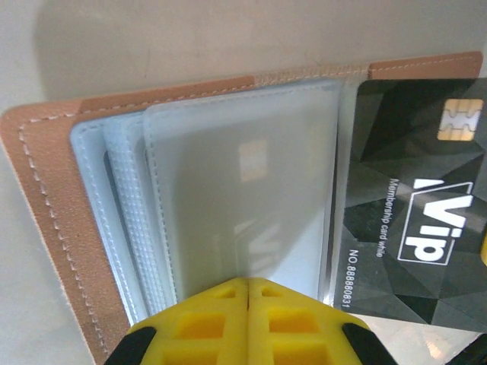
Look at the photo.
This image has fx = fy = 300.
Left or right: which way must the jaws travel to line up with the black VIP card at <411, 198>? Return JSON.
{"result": "right"}

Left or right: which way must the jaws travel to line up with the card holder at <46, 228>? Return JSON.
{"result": "left"}

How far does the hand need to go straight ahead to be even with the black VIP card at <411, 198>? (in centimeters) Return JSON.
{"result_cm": 1.2}

